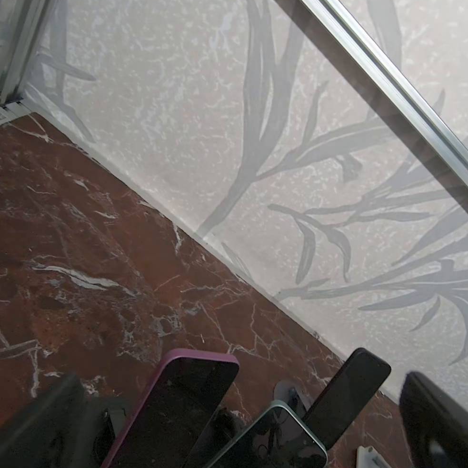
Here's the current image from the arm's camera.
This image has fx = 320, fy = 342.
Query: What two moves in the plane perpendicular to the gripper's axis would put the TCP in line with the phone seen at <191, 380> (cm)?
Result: It's 3.6 cm to the left and 12.8 cm down in the gripper's frame.
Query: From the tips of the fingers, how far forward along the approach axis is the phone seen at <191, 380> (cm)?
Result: 10.1 cm in the pointing direction.
